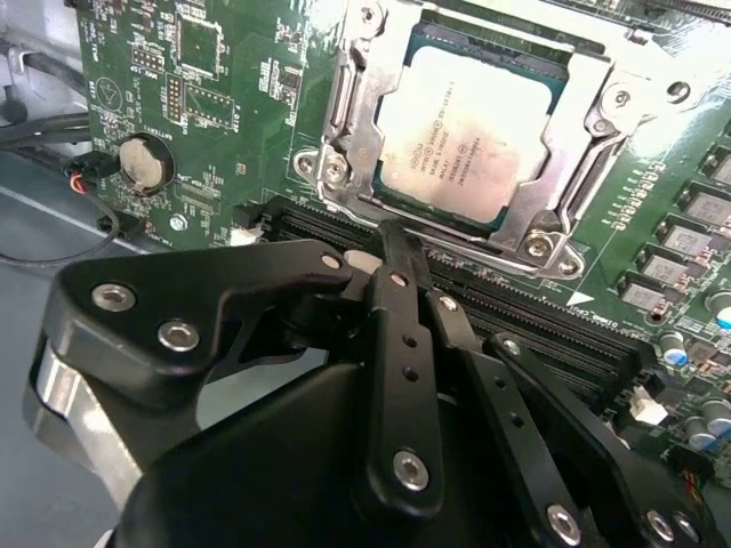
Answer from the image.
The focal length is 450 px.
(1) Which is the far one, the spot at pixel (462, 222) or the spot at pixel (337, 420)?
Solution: spot at pixel (462, 222)
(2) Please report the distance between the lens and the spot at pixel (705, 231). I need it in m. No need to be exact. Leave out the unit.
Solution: 0.12
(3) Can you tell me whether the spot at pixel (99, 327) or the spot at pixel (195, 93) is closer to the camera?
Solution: spot at pixel (99, 327)
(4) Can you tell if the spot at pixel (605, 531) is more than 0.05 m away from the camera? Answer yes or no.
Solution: Yes
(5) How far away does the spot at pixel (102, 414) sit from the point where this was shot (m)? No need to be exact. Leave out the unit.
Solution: 0.06
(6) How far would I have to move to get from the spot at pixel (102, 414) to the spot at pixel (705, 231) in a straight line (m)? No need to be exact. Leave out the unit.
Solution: 0.15
